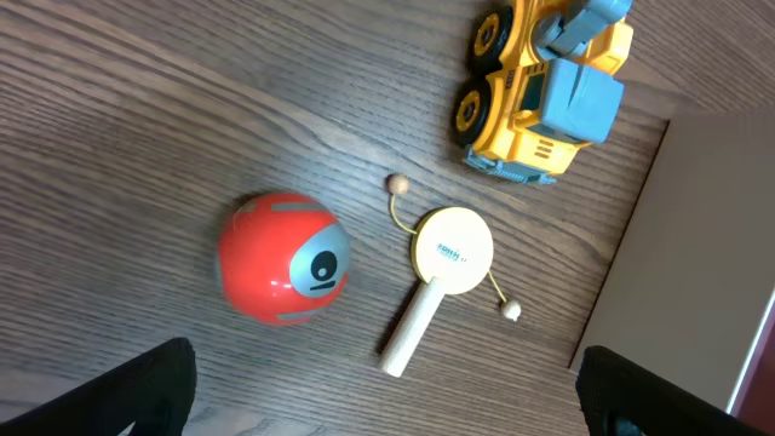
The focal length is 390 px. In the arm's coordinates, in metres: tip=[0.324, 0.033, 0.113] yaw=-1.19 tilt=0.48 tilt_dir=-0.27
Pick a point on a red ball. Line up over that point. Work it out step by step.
Red ball: pixel (283, 247)
Where the gripper would land: (335, 285)
Error right in the image ~ -0.020 m
Error up in the image ~ 0.017 m
Image right, in the arm's axes = (cos(yaw), sin(yaw)) = (cos(-1.19), sin(-1.19)) = (0.372, -0.928)
Image up, in the arm's axes = (-sin(yaw), cos(yaw)) = (0.928, 0.372)
Move = error right * image right + error up * image up = -0.020 * (0.372, -0.928) + 0.017 * (0.928, 0.372) = (0.008, 0.025) m
Target = tip + move = (0.324, 0.033) + (0.008, 0.025) = (0.332, 0.058) m
Distance to move = sqrt(0.008**2 + 0.025**2) = 0.026 m
Lined up before the move (within 0.02 m)? 0.026 >= 0.02, so no
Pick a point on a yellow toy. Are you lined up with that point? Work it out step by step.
Yellow toy: pixel (537, 108)
Where the gripper would land: (335, 285)
Error right in the image ~ 0.090 m
Error up in the image ~ 0.077 m
Image right, in the arm's axes = (cos(yaw), sin(yaw)) = (cos(-1.19), sin(-1.19)) = (0.372, -0.928)
Image up, in the arm's axes = (-sin(yaw), cos(yaw)) = (0.928, 0.372)
Move = error right * image right + error up * image up = 0.090 * (0.372, -0.928) + 0.077 * (0.928, 0.372) = (0.105, -0.055) m
Target = tip + move = (0.324, 0.033) + (0.105, -0.055) = (0.429, -0.022) m
Distance to move = sqrt(0.105**2 + (-0.055)**2) = 0.119 m
Lined up (within 0.02 m)? 0.119 >= 0.02, so no
